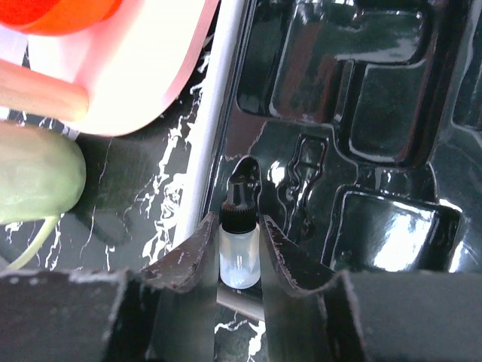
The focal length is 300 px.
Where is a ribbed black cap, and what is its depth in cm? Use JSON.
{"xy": [238, 209], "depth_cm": 13.5}
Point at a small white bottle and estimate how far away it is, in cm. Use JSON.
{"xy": [239, 271], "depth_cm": 14.6}
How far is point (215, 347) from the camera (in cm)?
22.7
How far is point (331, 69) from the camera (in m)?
0.183
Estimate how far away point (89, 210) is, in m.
0.278
